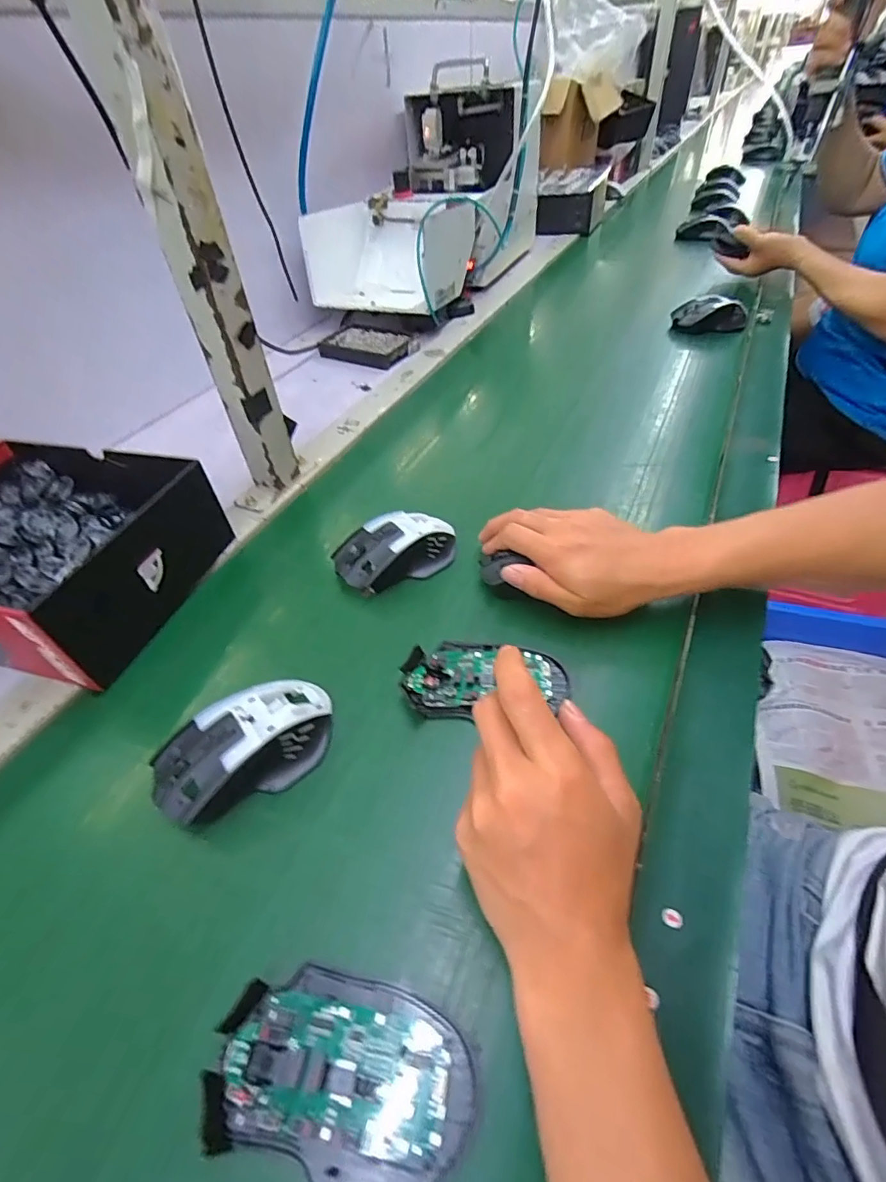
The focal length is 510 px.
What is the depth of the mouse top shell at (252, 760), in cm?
33.4
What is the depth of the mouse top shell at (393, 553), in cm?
46.2
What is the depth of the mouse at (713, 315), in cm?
77.8
